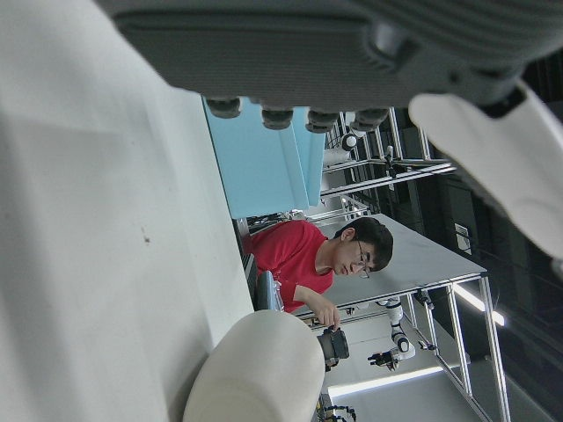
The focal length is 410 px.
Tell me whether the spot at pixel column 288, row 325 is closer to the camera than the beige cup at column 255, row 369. no
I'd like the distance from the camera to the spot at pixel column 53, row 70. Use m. Roughly 0.161 m.
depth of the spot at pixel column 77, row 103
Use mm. Looks like 177 mm.
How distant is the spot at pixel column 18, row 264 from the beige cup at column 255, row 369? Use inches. approx 5.2 in
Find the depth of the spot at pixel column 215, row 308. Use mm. 336 mm or so.
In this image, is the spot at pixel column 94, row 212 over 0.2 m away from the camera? no
